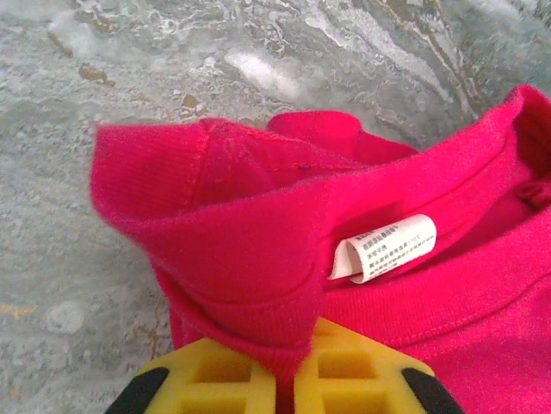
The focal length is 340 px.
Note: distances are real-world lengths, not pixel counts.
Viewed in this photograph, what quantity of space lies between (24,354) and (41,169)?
57 millimetres

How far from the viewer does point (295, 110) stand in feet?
0.468

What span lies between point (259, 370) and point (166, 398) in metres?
0.017

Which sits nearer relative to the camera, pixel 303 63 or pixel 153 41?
pixel 153 41

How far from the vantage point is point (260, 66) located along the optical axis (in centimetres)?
14.0

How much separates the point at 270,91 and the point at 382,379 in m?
0.114

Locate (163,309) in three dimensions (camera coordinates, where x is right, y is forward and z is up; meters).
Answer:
(-0.040, 0.116, -0.035)

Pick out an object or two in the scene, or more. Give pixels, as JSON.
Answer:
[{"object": "white neck tag", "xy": [384, 248]}, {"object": "red collar cloth", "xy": [257, 216]}]

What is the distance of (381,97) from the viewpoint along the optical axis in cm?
15.9

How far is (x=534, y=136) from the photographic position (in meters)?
0.142

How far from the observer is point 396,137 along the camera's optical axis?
0.521ft

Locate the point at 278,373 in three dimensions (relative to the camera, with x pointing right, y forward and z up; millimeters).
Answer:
(0, 65, -32)

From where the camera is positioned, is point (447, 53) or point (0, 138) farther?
point (447, 53)

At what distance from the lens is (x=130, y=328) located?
0.112m

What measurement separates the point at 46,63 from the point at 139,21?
36mm

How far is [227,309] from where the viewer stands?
63mm

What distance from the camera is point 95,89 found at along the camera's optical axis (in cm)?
11.7

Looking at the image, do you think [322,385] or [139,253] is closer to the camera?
[322,385]
